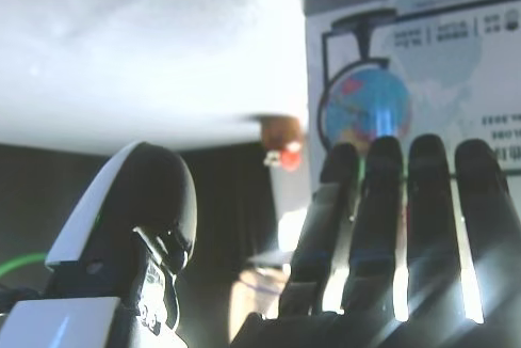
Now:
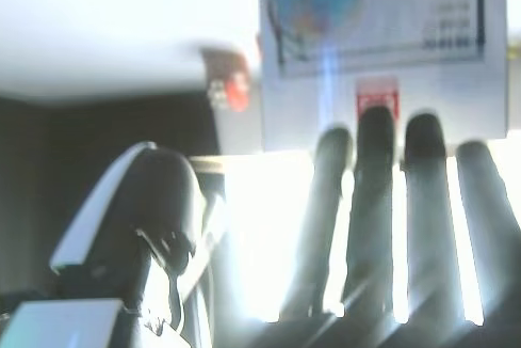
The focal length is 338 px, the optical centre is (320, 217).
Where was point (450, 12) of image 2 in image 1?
[504, 123]
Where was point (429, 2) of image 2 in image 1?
[481, 113]
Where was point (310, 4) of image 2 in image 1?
[357, 115]
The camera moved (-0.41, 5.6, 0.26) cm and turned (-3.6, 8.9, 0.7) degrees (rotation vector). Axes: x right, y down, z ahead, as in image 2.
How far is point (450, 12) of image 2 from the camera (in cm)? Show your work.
Match in image 1: (504, 123)
Lens distortion: too large to triangulate
Estimated depth ≈ 19.6 cm
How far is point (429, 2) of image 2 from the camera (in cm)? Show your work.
Match in image 1: (481, 113)
Lens distortion: too large to triangulate
Estimated depth ≈ 19.7 cm
